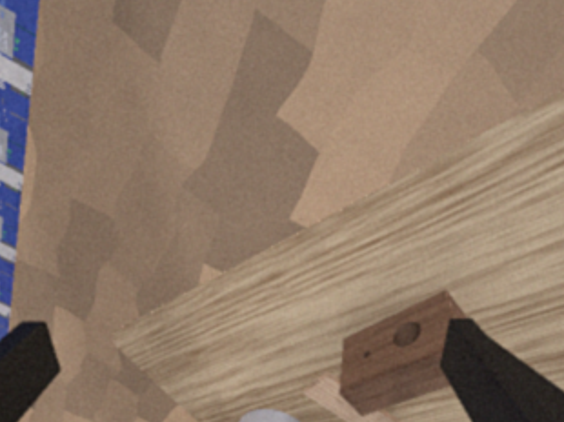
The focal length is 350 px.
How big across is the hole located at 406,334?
2cm
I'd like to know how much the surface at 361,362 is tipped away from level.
88 degrees
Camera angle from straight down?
27 degrees
